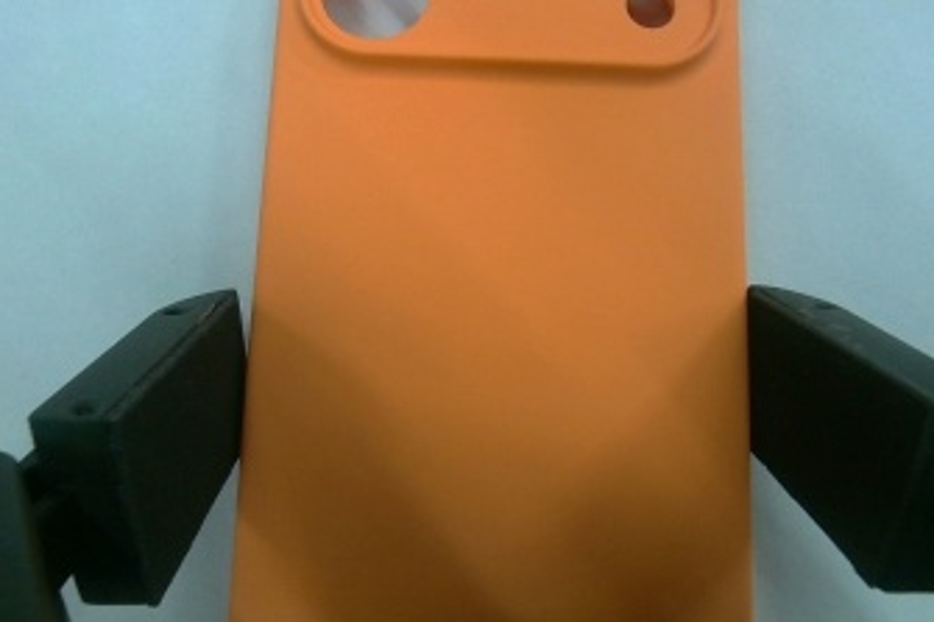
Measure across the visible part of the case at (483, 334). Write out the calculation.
Actual size ≈ 6.8 cm
Endpoints: (252, 334), (745, 334)
Size in the image = 745 - 252 = 493 px
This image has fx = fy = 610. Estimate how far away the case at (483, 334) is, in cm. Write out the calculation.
Distance from the camera = focal length · actual size / size in the image = 610 · 6.8 / 493 = 8.4 cm
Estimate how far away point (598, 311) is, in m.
0.084
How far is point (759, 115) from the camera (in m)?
0.106
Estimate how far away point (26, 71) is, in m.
0.107
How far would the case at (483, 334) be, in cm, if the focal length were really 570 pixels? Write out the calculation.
Distance from the camera = focal length · actual size / size in the image = 570 · 6.8 / 493 = 7.9 cm
